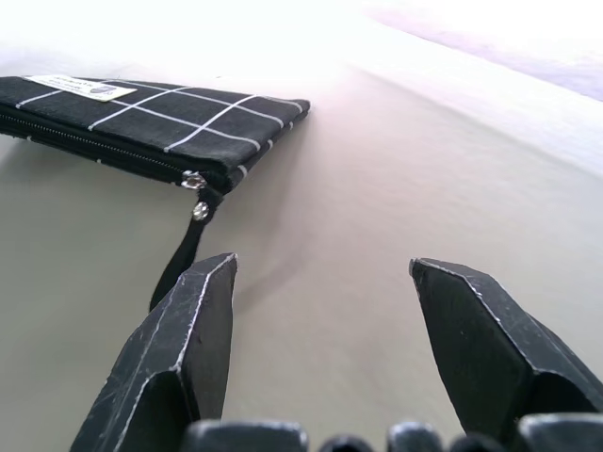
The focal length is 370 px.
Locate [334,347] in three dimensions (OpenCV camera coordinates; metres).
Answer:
(0.014, 0.047, 0.142)

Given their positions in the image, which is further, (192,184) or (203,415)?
(192,184)

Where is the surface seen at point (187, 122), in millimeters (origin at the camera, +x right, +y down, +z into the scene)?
(-56, -53, 190)

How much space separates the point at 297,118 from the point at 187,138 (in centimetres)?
7.6

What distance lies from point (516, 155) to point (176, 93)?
20.1 centimetres

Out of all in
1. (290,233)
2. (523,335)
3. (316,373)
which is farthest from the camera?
(290,233)

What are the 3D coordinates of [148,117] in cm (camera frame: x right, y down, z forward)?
(-7.7, -5.6, 19.3)

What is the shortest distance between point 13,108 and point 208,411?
20.7cm

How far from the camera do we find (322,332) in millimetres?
148

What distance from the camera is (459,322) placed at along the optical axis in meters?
0.075

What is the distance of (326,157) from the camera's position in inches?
8.53

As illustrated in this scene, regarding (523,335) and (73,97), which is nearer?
(523,335)

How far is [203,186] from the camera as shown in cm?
15.6

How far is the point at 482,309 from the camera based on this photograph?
6.8 cm

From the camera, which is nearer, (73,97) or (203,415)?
(203,415)

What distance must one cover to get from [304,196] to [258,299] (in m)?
0.064

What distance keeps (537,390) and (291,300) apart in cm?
11.3

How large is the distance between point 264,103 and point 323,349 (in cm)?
15.5

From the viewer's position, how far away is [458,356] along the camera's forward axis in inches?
2.96

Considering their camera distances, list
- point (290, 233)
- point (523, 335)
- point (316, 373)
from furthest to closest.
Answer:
1. point (290, 233)
2. point (316, 373)
3. point (523, 335)

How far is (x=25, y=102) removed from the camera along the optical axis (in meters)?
0.196

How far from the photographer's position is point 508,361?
2.38 inches

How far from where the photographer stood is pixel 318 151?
221 mm
